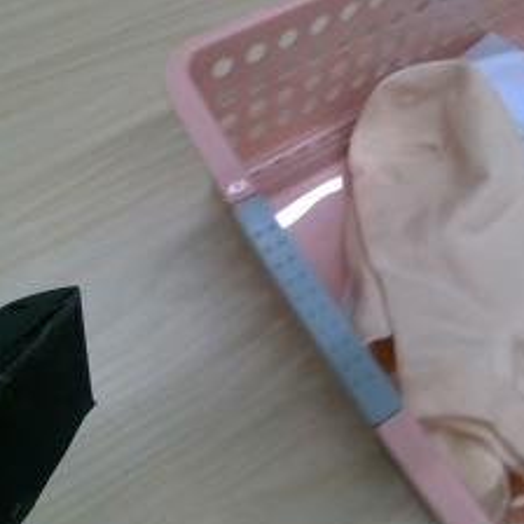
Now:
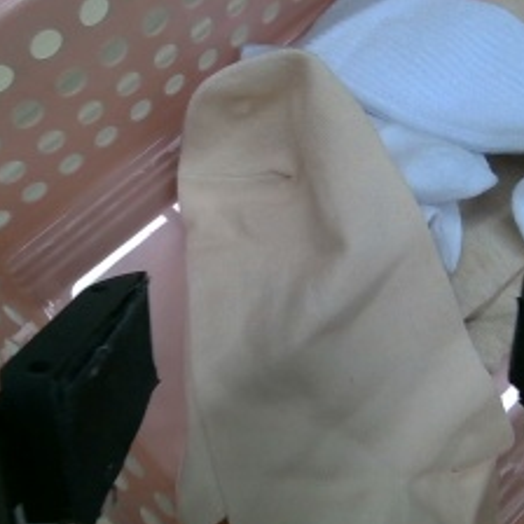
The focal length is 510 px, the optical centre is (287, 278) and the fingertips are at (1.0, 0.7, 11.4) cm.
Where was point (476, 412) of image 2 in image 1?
out of view
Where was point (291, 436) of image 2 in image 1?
[437, 293]
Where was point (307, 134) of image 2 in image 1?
[460, 113]
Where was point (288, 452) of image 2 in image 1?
[435, 302]
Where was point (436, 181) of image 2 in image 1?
out of view
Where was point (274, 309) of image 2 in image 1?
[428, 218]
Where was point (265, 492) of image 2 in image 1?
[420, 325]
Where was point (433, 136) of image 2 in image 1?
out of view
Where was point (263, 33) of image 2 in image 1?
[418, 61]
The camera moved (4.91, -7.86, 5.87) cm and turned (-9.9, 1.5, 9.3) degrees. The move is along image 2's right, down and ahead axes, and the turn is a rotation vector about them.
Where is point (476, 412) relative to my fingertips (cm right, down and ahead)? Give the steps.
In image 1: out of view, so can't triangulate
Depth ≈ 14.6 cm
Right of the camera = (x − centre x) × depth ÷ focal length = (476 − 287) × 14.6 ÷ 510 = 5.4 cm
Down from the camera = (y − centre y) × depth ÷ focal length = (412 − 278) × 14.6 ÷ 510 = 3.8 cm
From the fingertips = (right, down, depth) − fingertips = (5.4, 3.8, 14.6) − (1.0, 0.7, 11.4) = (4.4, 3.1, 3.2) cm
Between the fingers? no
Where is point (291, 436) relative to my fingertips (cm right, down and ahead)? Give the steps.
In image 1: (437, 293)
Lens distortion: small
Corrected for the turn = (437, 293) rotated by (9.9, -1.5, -9.3) degrees = (418, 181)
Disparity in y = 181 − 436 = -255 px
Pixels from centre = 181 − 278 = -97 px
Depth = (focal length × move down − pixels from centre × move ahead) ÷ disparity = (510 × (-7.86) − (-97) × 5.87) ÷ (-255) = (-4008.6 − (-569.39)) ÷ (-255) = -3439.21 ÷ (-255) = 13.5 cm
Right of the camera = (x − centre x) × depth ÷ focal length = (291 − 287) × 13.5 ÷ 510 = 0.1 cm
Down from the camera = (y − centre y) × depth ÷ focal length = (436 − 278) × 13.5 ÷ 510 = 4.2 cm
From the fingertips = (right, down, depth) − fingertips = (0.1, 4.2, 13.5) − (1.0, 0.7, 11.4) = (-0.9, 3.5, 2.1) cm
Between the fingers? no
